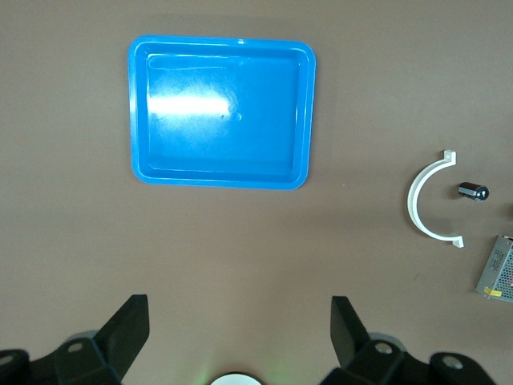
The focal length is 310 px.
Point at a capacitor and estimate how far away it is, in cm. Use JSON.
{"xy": [474, 192], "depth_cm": 57.7}
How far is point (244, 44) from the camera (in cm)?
53.7
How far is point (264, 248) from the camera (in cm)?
64.7
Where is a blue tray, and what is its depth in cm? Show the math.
Location: (221, 106)
Edge pixels: (130, 108), (311, 116)
Apparent size = sqrt((311 - 130)^2 + (116 - 108)^2) = 181 px
True size: about 33.1 cm
Depth = focal length * true size / apparent size = 310 * 33.1 / 181 = 56.7 cm
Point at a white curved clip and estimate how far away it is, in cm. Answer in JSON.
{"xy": [450, 156], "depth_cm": 58.7}
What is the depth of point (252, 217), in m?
0.63
